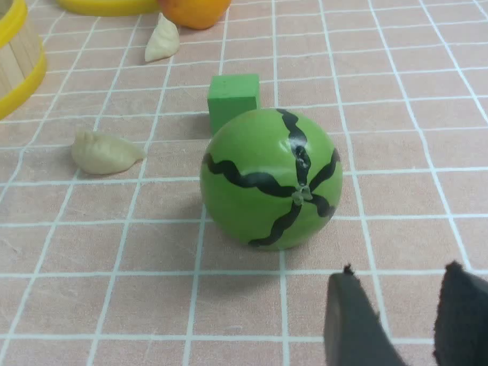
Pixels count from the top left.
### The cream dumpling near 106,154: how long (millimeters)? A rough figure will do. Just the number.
49

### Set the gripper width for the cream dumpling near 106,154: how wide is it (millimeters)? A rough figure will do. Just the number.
29

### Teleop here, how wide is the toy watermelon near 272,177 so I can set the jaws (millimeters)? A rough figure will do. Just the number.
73

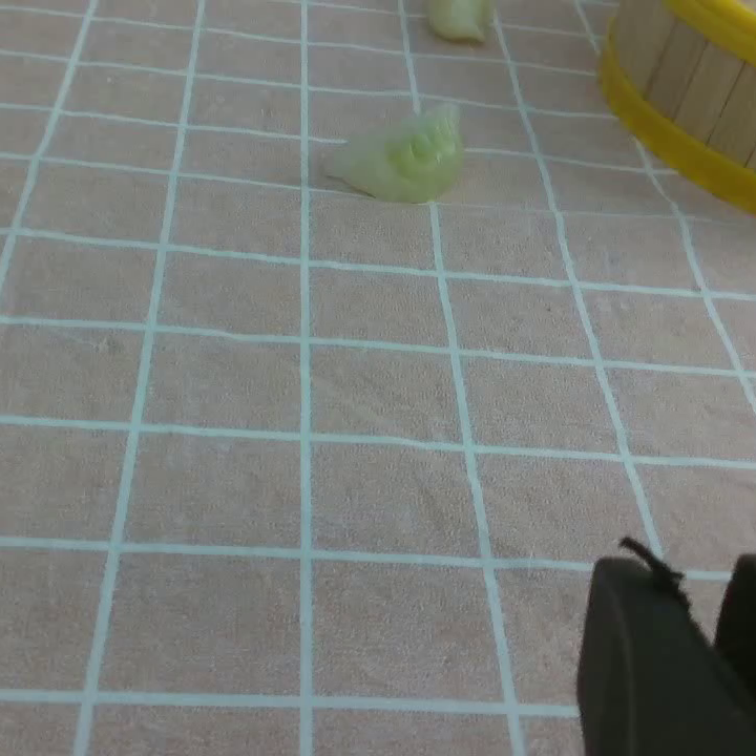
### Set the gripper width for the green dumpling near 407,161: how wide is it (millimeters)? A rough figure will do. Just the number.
46

